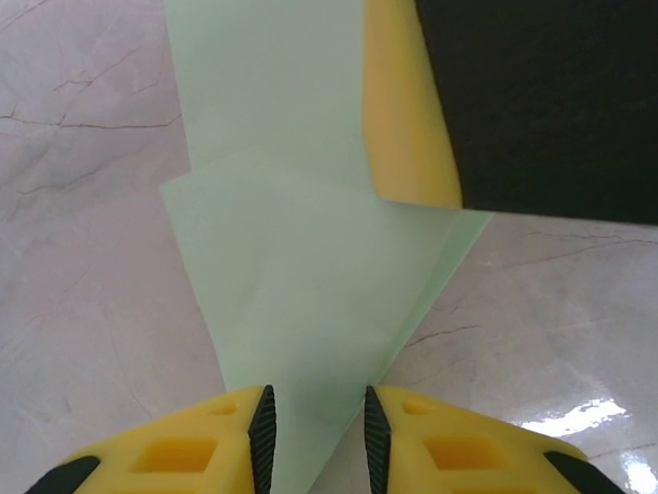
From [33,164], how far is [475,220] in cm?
11.9

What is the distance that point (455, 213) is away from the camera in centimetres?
11.2

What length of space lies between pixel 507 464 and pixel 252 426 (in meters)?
0.040

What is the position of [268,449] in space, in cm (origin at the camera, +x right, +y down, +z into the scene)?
(-1.3, 4.2, 9.2)

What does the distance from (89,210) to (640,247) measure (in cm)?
14.1

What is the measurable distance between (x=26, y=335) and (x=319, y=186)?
0.088 metres

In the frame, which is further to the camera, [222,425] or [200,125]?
[200,125]

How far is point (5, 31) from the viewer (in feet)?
0.398

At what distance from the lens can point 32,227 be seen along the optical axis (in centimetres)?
11.7

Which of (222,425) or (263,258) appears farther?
(263,258)

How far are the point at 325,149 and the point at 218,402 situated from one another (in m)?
0.066

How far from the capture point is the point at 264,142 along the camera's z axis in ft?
0.378

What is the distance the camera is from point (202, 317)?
4.46 inches

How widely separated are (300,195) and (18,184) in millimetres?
78

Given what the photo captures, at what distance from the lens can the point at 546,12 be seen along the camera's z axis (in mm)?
35

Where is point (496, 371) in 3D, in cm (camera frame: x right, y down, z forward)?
(4.1, 3.0, 10.9)

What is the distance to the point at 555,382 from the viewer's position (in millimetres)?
108

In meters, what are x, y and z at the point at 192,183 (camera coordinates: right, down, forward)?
(-0.036, -0.017, 0.116)

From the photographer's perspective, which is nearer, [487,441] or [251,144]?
[487,441]

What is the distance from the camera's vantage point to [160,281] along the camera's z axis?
4.51 inches

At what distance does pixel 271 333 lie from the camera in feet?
0.366
